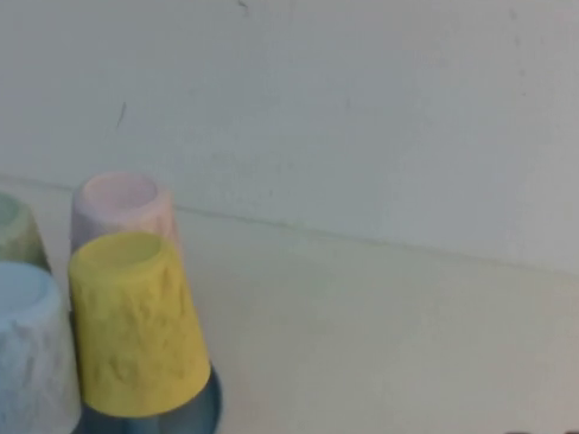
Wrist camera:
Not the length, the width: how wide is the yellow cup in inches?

2.6 inches

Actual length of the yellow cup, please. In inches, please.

4.0 inches

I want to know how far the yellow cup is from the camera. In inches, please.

15.0 inches

